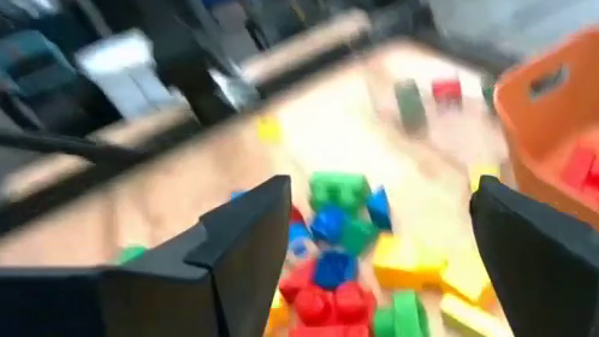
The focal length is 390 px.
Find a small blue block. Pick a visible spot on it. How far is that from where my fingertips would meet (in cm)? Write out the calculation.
Where the fingertips would meet: at (386, 188), depth: about 10.9 cm
Small blue block: at (337, 264), depth: about 34.2 cm
Ahead = object depth - fingertip depth = 34.2 - 10.9 = 23.3 cm
Right of the fingertips: about -2.1 cm
Down from the fingertips: about 10.6 cm
Total distance = sqrt(ahead^2 + right^2 + down^2) = sqrt(23.3^2 + (-2.1)^2 + 10.6^2) = 25.7 cm
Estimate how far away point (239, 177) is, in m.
0.527
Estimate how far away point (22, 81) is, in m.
2.198
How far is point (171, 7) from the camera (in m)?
0.554
